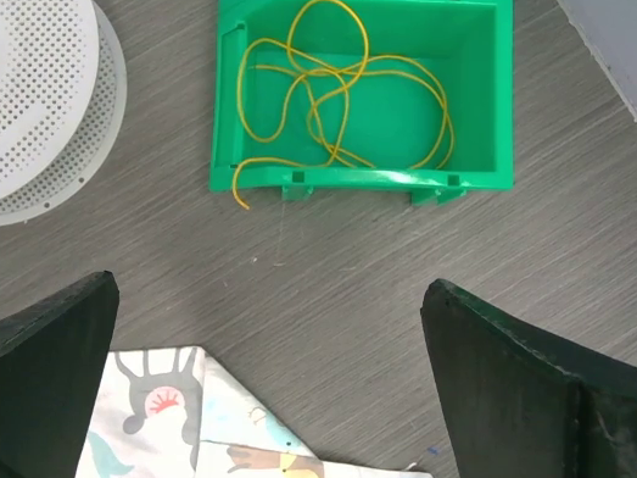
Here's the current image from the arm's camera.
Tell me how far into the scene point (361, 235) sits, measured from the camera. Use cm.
Approx. 38.0 centimeters.

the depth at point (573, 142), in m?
Approx. 0.400 meters.

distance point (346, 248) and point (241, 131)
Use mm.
Approx. 111 millimeters.

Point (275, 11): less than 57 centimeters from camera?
Yes.

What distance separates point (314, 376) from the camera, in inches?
Approx. 14.5 inches.

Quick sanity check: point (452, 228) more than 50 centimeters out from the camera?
No.

